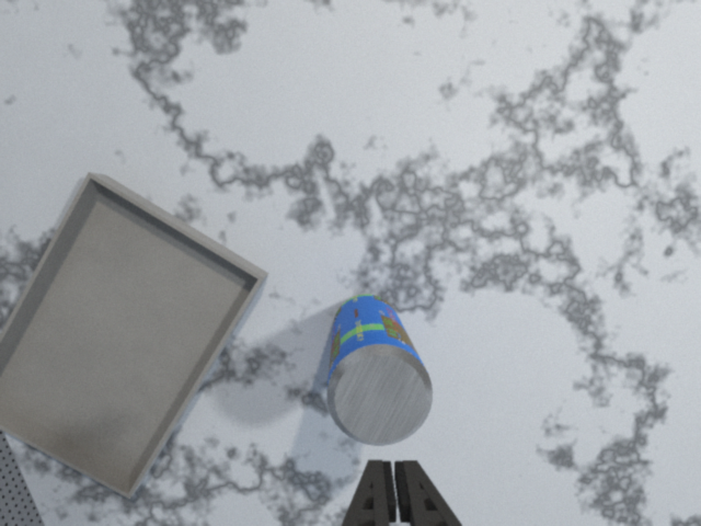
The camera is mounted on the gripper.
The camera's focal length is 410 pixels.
Is the tray at pixel (117,333) farther from the camera than the can at pixel (376,374)?
Answer: yes
Report the depth value at the spot at pixel (403,171). Measure in millimetres. Digits only.
Answer: 320
What's the z-distance of the spot at pixel (556,263) from the camera in millimetres? Digits only.
Answer: 330
Please tell me the depth of the spot at pixel (369,117) as seen from the camera. Measure in millimetres. Digits only.
Answer: 314
Depth to the spot at pixel (482,457), please. Measure in millimetres. Digits only.
Answer: 350
Compute the depth of the spot at pixel (156,278) in camera coordinates. Measure in millimetres. Digits only.
Answer: 324
